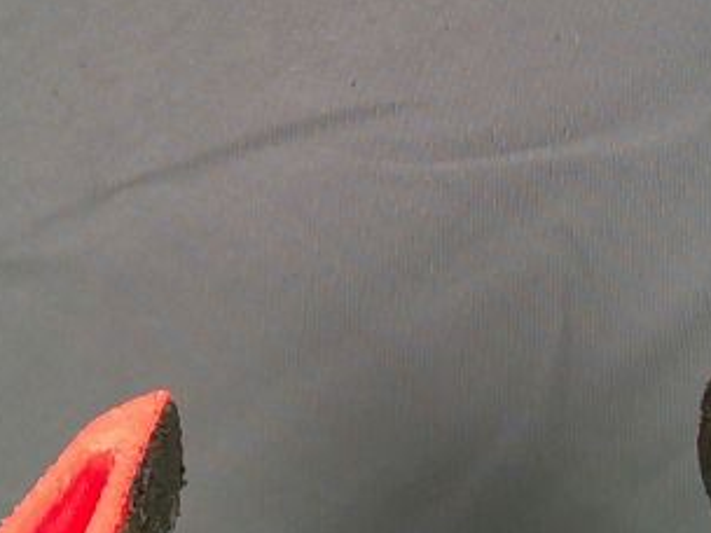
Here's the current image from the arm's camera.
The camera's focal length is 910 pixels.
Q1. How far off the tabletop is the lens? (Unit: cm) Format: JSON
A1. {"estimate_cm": 25.6}

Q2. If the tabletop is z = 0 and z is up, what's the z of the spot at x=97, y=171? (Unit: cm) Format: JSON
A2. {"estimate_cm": 0.0}

